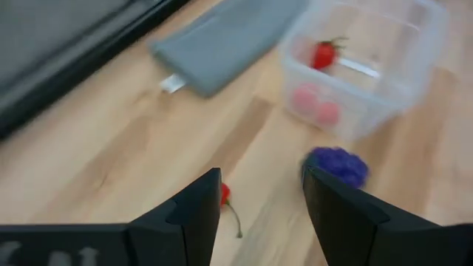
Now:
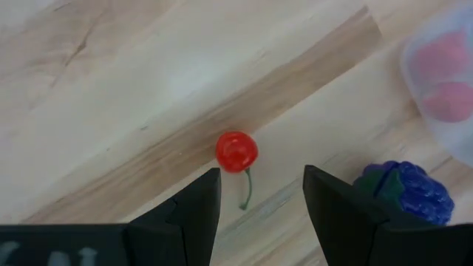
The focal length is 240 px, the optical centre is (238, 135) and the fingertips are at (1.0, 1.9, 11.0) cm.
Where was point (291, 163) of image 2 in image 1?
[258, 191]
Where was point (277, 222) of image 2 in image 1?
[269, 238]
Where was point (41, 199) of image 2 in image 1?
out of view
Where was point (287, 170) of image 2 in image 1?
[257, 196]
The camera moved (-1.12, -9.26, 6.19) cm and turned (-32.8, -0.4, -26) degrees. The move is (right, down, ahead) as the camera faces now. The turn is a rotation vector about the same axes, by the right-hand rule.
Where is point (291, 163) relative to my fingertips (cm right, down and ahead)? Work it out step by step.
Same point in image 1: (258, 191)
Lens distortion: small
With the camera's turn undone = (258, 191) rotated by (32.8, 0.4, 26) degrees = (265, 58)
Shift in y = 58 − 163 = -105 px
Pixels from centre = 58 − 135 = -77 px
Depth = (focal length × move down − pixels from centre × move ahead) ÷ shift = (240 × (-9.26) − (-77) × 6.19) ÷ (-105) = (-2222.4 − (-476.63)) ÷ (-105) = -1745.77 ÷ (-105) = 16.6 cm
Right of the camera = (x − centre x) × depth ÷ focal length = (291 − 238) × 16.6 ÷ 240 = 3.7 cm
Down from the camera = (y − centre y) × depth ÷ focal length = (163 − 135) × 16.6 ÷ 240 = 1.9 cm
Offset = (right, down, depth) − fingertips = (3.7, 1.9, 16.6) − (1.0, 1.9, 11.0) = (2.7, 0.0, 5.6) cm
Between the fingers? no
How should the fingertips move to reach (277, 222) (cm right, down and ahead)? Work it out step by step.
Same point in image 1: (269, 238)
Lens distortion: small
With the camera's turn undone = (269, 238) rotated by (32.8, 0.4, 26) degrees = (253, 102)
Shift in y = 102 − 222 = -120 px
Pixels from centre = 102 − 135 = -33 px
Depth = (focal length × move down − pixels from centre × move ahead) ÷ shift = (240 × (-9.26) − (-33) × 6.19) ÷ (-120) = (-2222.4 − (-204.27)) ÷ (-120) = -2018.13 ÷ (-120) = 16.8 cm
Right of the camera = (x − centre x) × depth ÷ focal length = (277 − 238) × 16.8 ÷ 240 = 2.7 cm
Down from the camera = (y − centre y) × depth ÷ focal length = (222 − 135) × 16.8 ÷ 240 = 6.1 cm
Offset = (right, down, depth) − fingertips = (2.7, 6.1, 16.8) − (1.0, 1.9, 11.0) = (1.7, 4.2, 5.8) cm
Between the fingers? no
